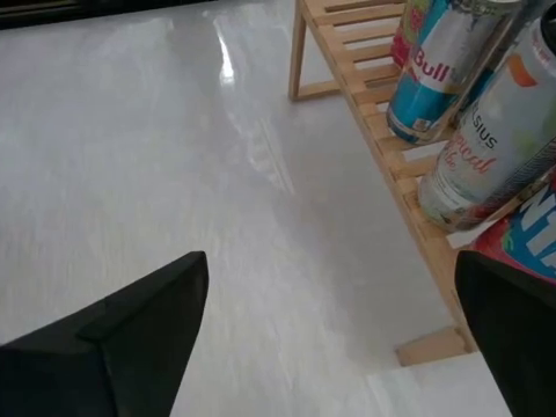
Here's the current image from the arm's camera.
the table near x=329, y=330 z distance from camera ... 16.3 inches
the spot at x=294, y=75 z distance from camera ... 20.3 inches
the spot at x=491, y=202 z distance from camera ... 9.1 inches
